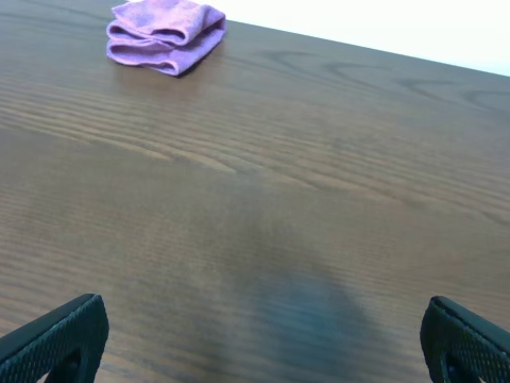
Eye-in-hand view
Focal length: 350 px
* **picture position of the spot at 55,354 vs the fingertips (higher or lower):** lower
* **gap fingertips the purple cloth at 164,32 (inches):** 15.6
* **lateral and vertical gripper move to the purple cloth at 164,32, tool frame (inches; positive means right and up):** [-4.6, 2.5]
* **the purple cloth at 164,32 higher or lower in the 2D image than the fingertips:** higher
